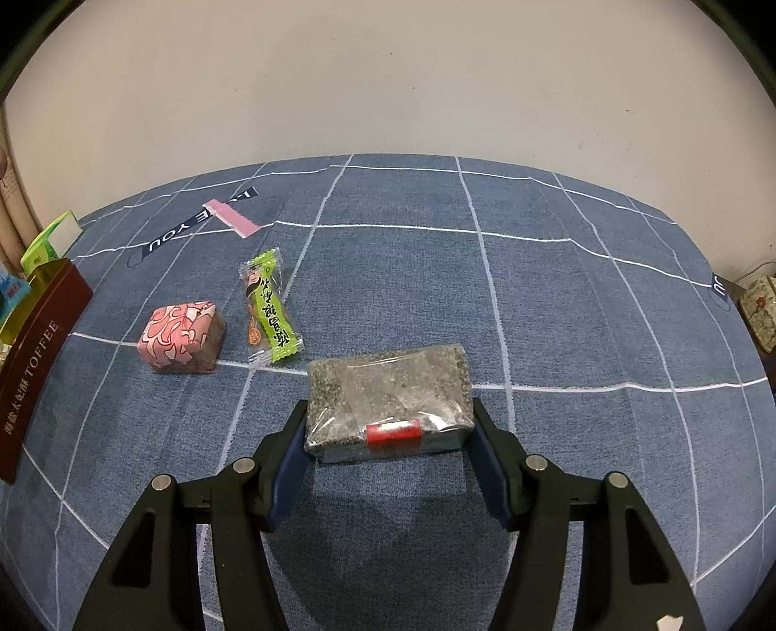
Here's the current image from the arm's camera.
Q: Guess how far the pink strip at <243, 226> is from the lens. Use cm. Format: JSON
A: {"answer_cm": 23}
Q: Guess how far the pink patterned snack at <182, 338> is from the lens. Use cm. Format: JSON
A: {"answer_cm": 12}
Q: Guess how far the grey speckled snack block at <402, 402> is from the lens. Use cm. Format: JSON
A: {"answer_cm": 10}
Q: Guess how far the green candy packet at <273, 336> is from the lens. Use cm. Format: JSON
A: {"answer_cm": 14}
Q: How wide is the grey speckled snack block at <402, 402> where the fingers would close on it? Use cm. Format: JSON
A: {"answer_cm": 4}
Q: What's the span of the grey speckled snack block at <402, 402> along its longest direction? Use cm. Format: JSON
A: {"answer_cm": 6}
